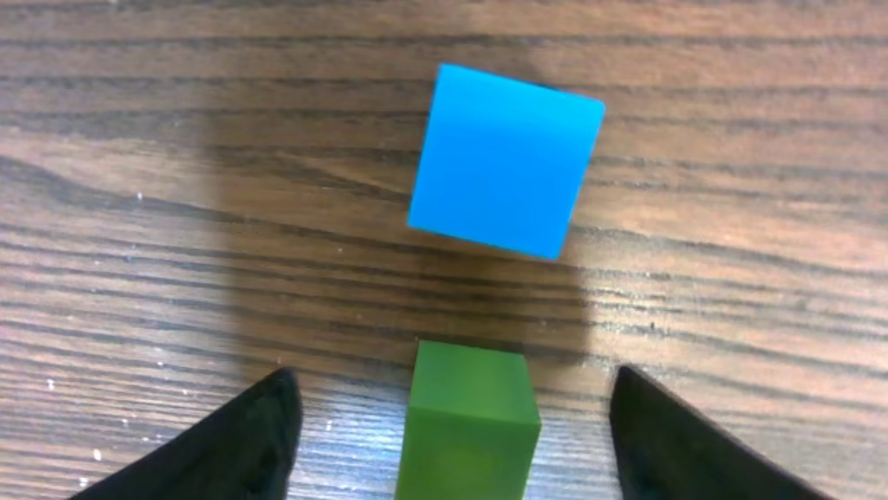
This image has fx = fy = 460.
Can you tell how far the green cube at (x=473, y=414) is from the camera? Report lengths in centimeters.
Approximately 8.6 centimeters.

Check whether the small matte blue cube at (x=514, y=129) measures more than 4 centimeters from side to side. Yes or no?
No.

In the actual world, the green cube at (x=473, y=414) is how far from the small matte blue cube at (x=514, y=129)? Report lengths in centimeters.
Approximately 5.2 centimeters.

